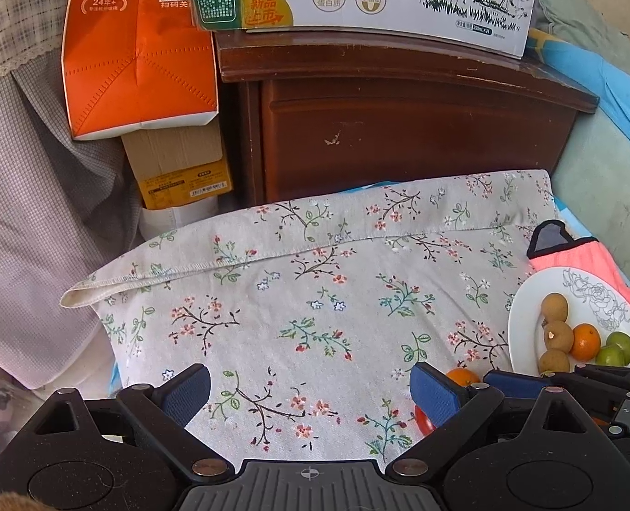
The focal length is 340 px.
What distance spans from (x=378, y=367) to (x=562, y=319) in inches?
6.77

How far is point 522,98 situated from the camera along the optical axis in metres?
0.317

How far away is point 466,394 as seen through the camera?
9.5cm

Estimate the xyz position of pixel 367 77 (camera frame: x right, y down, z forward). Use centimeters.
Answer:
(4.6, -15.6, 26.8)

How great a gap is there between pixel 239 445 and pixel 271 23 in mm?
334

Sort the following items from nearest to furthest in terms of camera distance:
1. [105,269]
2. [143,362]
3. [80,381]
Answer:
[143,362] → [105,269] → [80,381]

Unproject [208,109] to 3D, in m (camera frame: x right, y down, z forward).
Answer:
(-0.113, -0.158, 0.331)

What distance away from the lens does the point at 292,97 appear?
0.883 feet

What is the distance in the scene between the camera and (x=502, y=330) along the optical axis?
0.256m

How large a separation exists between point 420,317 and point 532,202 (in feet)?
0.914

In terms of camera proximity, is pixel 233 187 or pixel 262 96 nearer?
pixel 262 96

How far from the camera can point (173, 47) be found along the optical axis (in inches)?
11.34

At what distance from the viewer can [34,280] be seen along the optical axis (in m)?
0.315

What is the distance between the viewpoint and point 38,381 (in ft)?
1.144

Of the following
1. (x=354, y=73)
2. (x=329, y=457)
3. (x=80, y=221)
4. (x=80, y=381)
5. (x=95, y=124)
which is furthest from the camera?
(x=80, y=381)

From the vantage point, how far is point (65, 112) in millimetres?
278

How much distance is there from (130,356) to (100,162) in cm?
24.4

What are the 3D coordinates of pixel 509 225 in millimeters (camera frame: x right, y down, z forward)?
(239, -41, 374)

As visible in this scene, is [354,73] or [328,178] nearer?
[354,73]

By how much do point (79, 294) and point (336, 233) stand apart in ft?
0.816

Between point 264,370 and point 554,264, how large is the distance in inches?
11.96

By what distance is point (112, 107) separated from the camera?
0.290m

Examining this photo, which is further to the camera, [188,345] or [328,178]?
[328,178]
